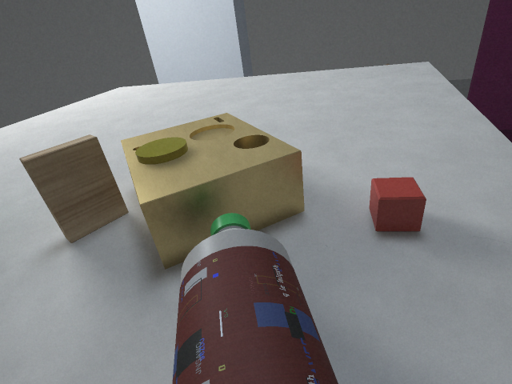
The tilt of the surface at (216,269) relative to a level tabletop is 12 deg.
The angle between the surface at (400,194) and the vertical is 88 deg.
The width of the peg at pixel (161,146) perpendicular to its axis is 5.0 cm.
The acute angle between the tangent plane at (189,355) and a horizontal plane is 40 deg.
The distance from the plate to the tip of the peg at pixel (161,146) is 0.7 cm.
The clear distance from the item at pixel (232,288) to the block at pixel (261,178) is 2.3 cm.
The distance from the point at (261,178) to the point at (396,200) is 10.8 cm.
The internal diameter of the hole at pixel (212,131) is 5.2 cm.
